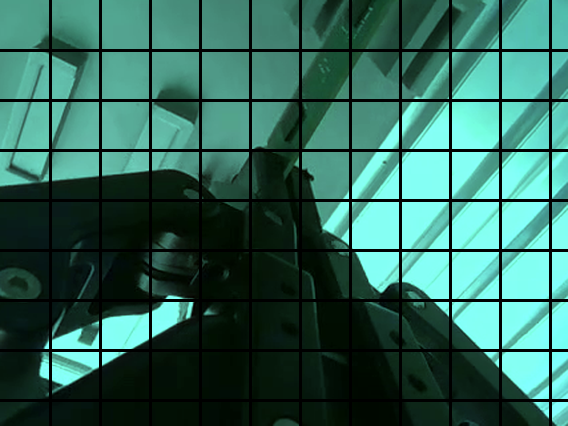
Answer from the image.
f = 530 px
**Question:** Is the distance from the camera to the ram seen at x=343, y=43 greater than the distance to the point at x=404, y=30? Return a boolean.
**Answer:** false

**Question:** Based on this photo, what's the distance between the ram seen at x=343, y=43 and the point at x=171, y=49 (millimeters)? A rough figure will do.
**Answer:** around 69 millimetres

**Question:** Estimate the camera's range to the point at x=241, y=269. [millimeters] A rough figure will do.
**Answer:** around 100 millimetres

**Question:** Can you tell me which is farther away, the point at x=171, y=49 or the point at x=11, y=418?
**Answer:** the point at x=171, y=49

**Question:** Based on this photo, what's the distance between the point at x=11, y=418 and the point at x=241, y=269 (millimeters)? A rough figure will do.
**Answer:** around 49 millimetres

